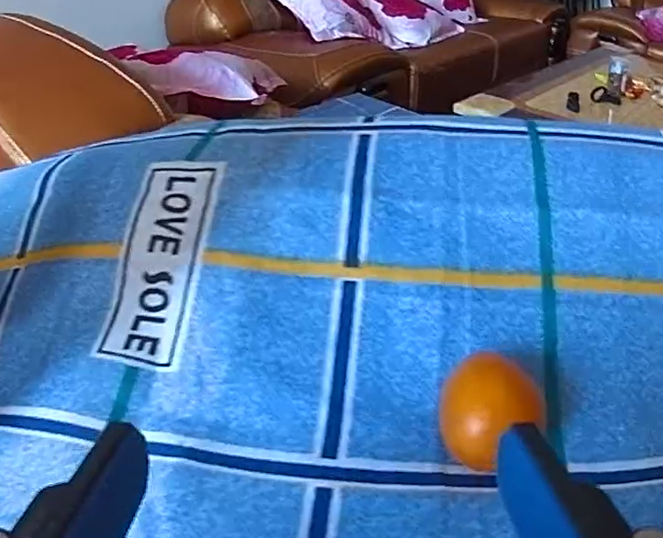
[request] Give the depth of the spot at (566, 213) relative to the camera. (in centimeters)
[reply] 21.9
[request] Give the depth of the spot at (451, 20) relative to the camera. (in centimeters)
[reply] 250.1
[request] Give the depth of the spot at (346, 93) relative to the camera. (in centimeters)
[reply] 173.9
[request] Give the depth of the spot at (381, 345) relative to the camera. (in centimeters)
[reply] 20.2
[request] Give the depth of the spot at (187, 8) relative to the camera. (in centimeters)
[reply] 204.1
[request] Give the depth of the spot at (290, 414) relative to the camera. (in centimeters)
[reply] 18.7
